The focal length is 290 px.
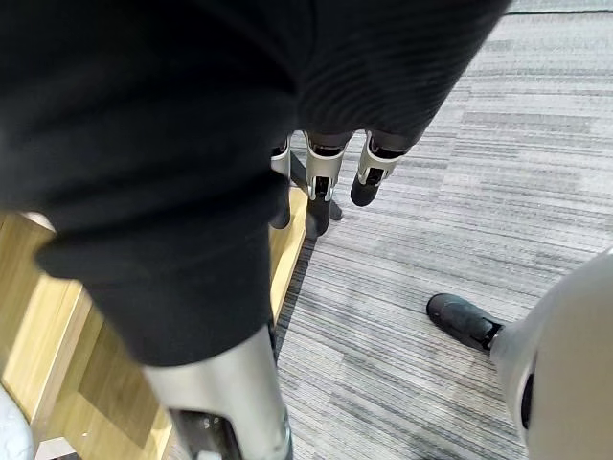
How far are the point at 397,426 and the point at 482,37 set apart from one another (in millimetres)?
617

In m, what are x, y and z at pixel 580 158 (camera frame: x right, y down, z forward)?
(0.490, -0.144, 0.499)

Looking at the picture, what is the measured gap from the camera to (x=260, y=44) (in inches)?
1.79

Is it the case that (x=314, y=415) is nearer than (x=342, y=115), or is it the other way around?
(x=342, y=115)

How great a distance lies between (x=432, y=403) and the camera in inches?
20.13

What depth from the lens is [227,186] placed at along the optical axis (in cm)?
5.1

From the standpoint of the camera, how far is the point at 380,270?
0.604 m

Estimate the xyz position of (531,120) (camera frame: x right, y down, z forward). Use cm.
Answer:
(43.9, -22.9, 54.7)

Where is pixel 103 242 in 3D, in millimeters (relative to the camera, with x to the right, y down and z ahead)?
(-31, 0, 46)

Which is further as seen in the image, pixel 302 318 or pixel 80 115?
pixel 302 318

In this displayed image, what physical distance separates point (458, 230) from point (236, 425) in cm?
59.0

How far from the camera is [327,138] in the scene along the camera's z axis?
123 mm

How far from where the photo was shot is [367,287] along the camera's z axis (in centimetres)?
60.9

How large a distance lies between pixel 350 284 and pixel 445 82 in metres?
0.575

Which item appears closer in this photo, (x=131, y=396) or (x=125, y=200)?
(x=125, y=200)

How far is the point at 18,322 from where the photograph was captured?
0.315m

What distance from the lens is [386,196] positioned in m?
0.636

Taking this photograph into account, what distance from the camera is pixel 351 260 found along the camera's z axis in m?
0.638

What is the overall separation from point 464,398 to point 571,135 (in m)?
0.501

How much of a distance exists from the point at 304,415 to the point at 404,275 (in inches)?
14.09

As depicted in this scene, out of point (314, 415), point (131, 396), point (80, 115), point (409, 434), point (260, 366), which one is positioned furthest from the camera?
point (314, 415)

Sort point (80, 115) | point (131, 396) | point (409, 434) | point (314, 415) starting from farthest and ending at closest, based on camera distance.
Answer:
1. point (314, 415)
2. point (409, 434)
3. point (131, 396)
4. point (80, 115)

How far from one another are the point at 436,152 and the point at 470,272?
25.7cm
